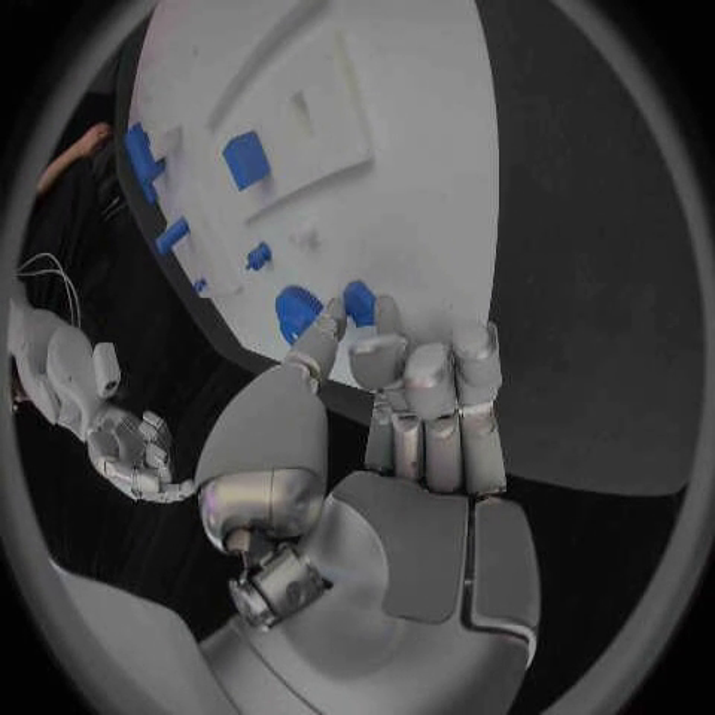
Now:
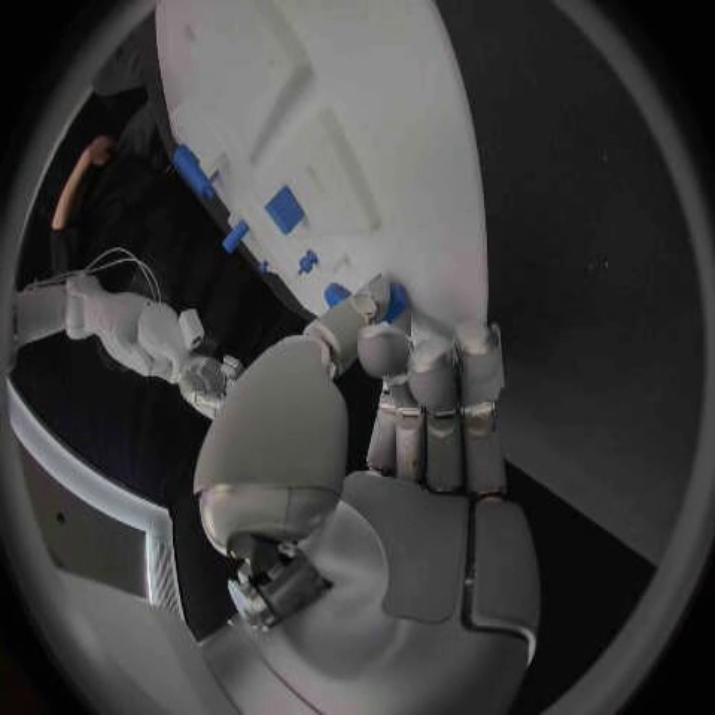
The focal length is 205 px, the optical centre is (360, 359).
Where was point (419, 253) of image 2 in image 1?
[421, 201]
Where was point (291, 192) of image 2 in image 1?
[258, 140]
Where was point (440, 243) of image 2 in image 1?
[450, 180]
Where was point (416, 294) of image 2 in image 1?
[407, 267]
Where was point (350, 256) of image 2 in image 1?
[320, 233]
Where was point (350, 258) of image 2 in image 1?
[319, 235]
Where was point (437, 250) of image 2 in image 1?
[445, 192]
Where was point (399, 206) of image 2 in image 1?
[405, 137]
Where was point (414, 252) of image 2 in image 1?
[415, 200]
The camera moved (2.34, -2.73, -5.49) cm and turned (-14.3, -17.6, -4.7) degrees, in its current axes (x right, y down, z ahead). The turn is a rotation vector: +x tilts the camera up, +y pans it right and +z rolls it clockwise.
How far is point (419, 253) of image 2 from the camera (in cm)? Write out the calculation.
Same point in image 1: (421, 201)
Lens distortion: too large to triangulate
Estimated depth ≈ 11.0 cm
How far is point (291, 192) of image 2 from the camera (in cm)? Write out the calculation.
Same point in image 1: (258, 140)
Lens distortion: too large to triangulate
Estimated depth ≈ 11.9 cm
